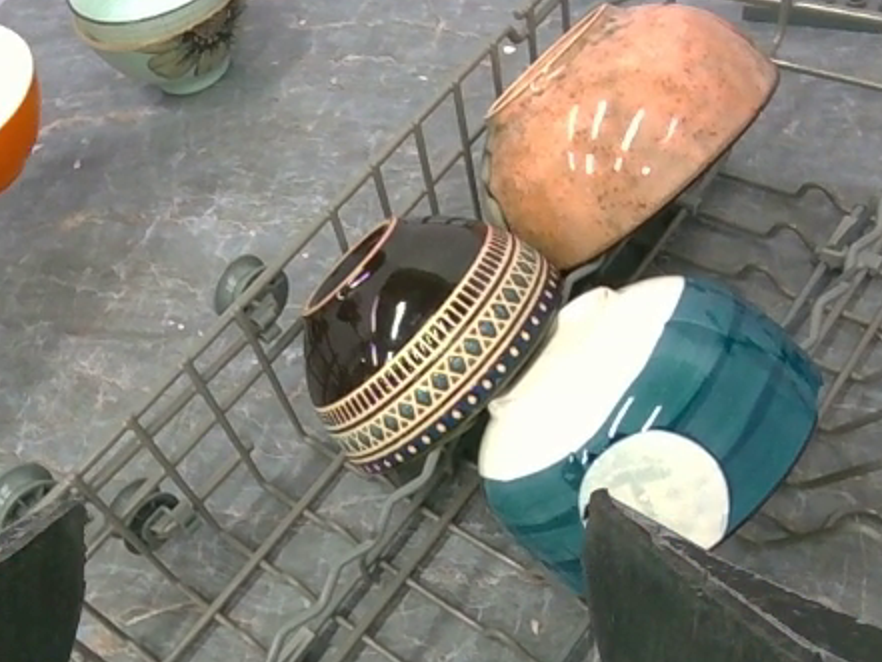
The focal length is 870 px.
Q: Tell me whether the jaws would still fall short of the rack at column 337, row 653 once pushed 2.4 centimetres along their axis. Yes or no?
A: Yes.
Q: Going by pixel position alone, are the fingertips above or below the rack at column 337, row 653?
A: Above.
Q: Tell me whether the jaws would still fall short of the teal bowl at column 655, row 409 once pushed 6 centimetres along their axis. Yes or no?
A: Yes.
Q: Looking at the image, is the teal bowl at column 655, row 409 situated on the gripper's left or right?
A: Right.
